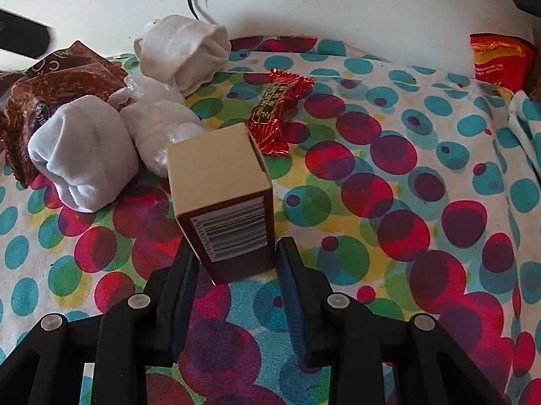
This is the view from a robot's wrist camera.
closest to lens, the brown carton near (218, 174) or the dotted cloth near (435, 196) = The brown carton
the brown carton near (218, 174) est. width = 1.1 inches
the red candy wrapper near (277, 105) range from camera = 6.5 inches
